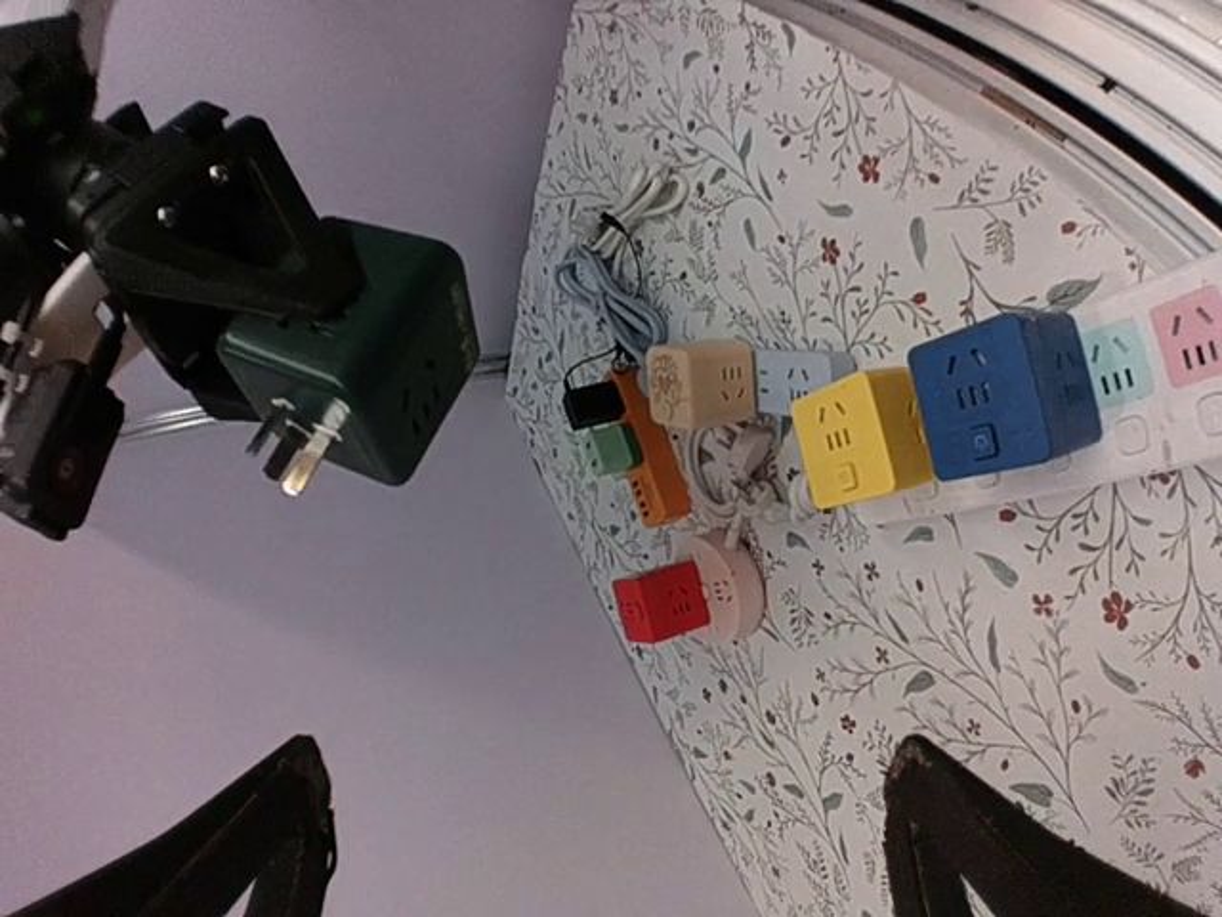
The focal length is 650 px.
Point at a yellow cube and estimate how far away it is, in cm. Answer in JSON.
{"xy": [860, 428], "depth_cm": 29.2}
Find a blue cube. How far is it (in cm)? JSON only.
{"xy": [1003, 383], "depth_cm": 21.7}
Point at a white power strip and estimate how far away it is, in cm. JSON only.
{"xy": [1152, 339], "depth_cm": 19.9}
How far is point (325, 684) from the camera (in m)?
0.689
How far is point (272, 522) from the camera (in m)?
0.815
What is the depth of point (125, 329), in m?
0.184
